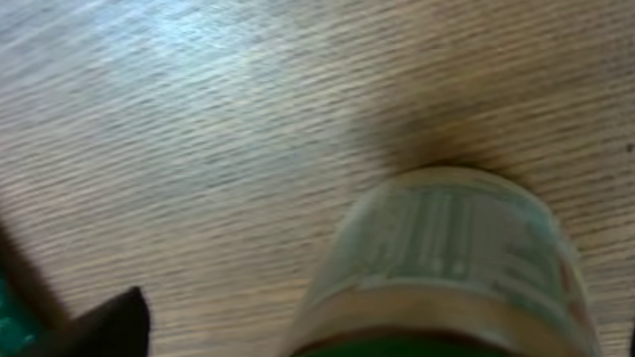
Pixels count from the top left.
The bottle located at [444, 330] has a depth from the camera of 8 centimetres.
